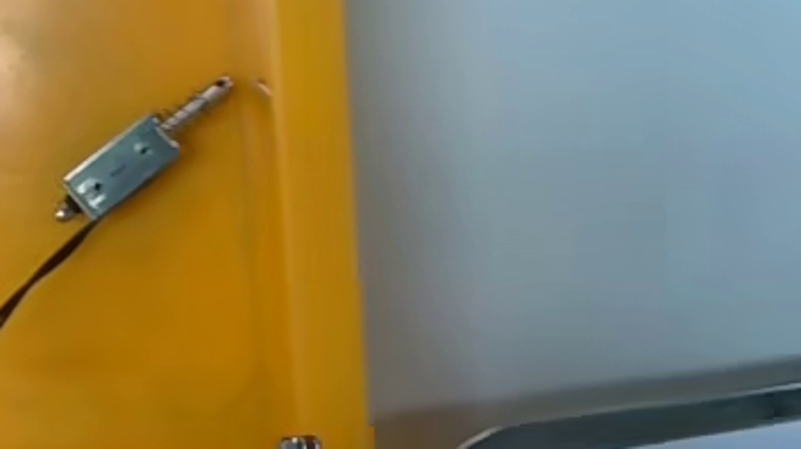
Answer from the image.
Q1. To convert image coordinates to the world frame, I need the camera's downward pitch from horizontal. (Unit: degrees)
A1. 76

